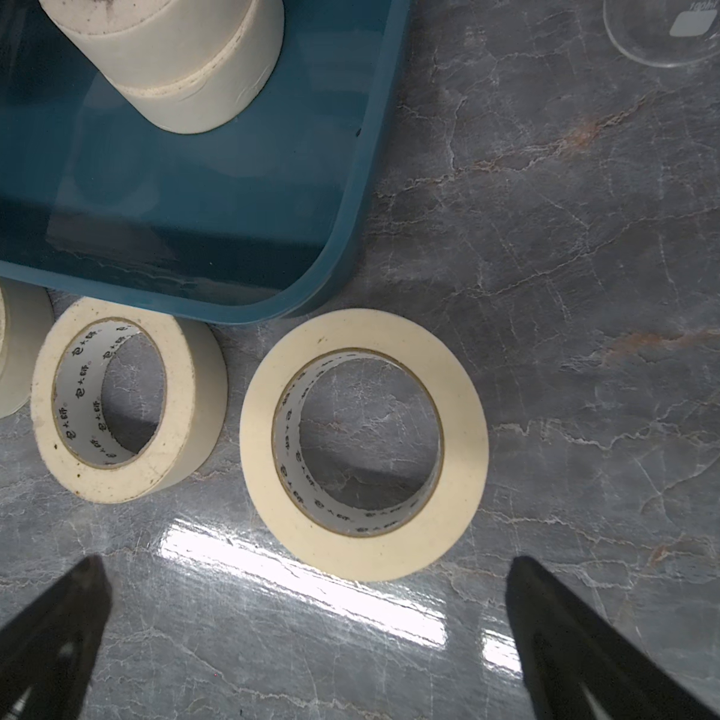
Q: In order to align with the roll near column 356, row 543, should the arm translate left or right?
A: right
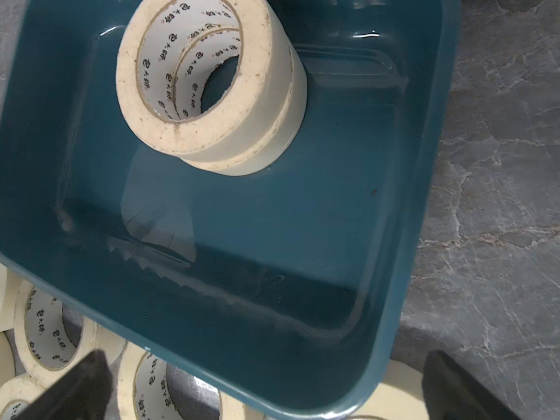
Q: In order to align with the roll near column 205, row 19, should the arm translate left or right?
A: left
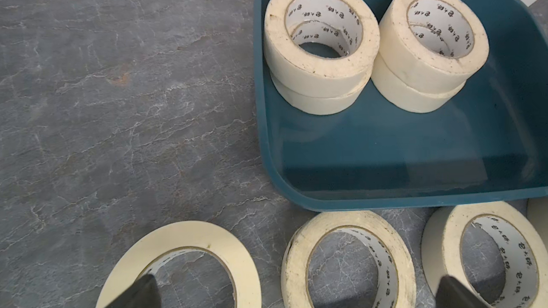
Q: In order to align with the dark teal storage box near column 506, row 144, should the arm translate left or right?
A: right
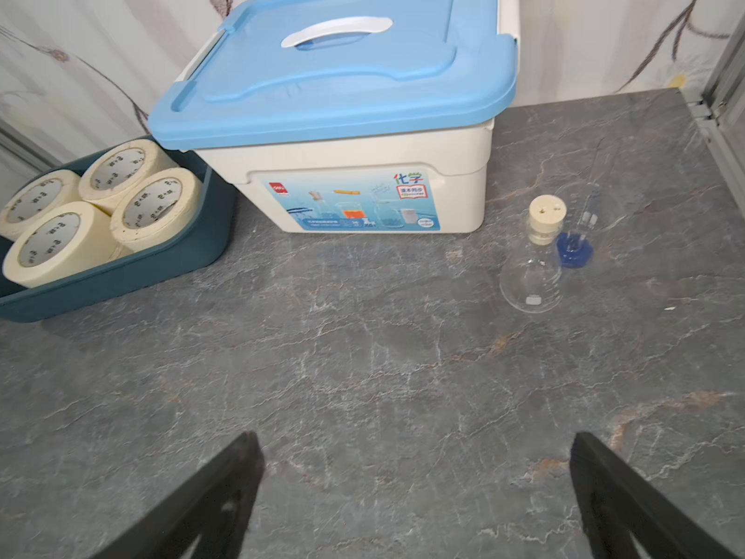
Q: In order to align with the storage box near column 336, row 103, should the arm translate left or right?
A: left
